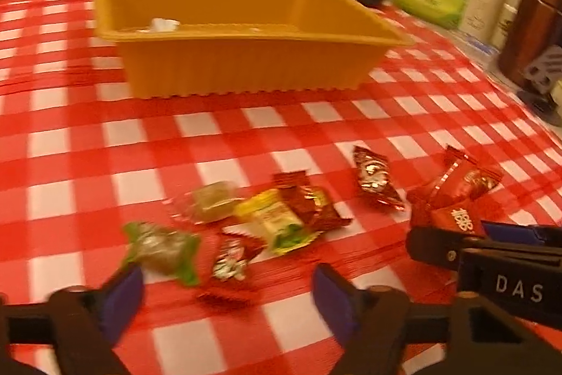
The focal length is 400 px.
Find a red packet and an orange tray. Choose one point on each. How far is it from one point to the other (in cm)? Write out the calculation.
Red packet: at (227, 282), depth ≈ 18.6 cm
Orange tray: at (275, 50), depth ≈ 30.0 cm
Difference across the image ≈ 15.0 cm
Depth difference = 30.0 - 18.6 = 11.4 cm
Distance = √(difference across the image² + depth difference²) = √(15.0² + 11.4²) = 18.8 cm
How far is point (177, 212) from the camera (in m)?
0.230
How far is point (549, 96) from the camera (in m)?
0.444
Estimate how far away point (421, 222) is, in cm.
20.4
